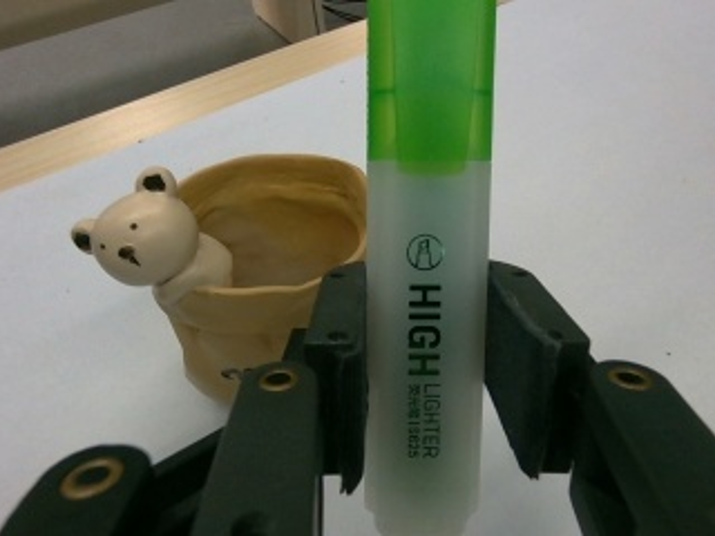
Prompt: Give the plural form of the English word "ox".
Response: Oxen

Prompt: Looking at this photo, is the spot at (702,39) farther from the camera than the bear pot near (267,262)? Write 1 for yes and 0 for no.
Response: 1

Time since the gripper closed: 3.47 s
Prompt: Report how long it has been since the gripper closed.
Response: 3.47 seconds

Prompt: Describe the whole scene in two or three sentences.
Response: A dark gripper holds a highlighter with a green cap and a whitish translucent body upright in front of the camera. Behind it, a tan pot with a cream bear figure on its rim stands on a pale tabletop. The table has a light wooden edge, with a grey area beyond it.

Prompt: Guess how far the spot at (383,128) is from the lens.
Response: Roughly 8.1 centimeters

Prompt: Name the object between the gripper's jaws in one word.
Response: Highlighter

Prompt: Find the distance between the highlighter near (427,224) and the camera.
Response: Roughly 8.2 centimeters

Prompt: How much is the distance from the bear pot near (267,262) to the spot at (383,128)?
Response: Roughly 13.6 centimeters

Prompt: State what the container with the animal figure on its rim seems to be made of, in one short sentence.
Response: It seems to be made of ceramic or a similar molded material.

